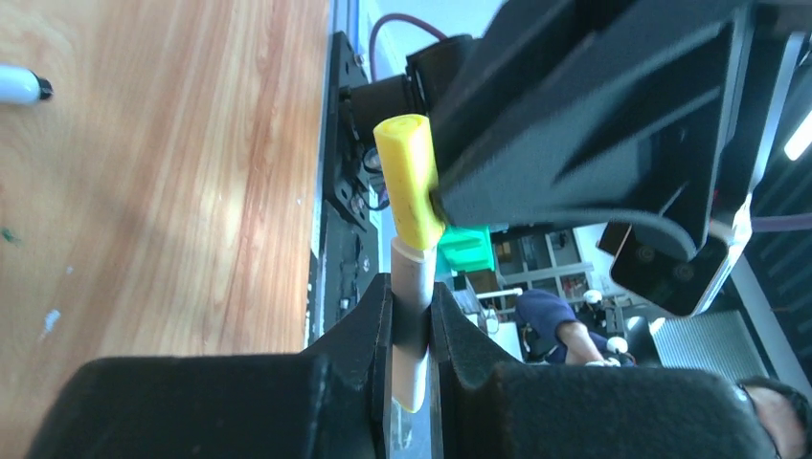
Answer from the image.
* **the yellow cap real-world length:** 3.2 cm.
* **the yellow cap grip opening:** 1.1 cm.
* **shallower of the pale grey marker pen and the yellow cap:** The yellow cap.
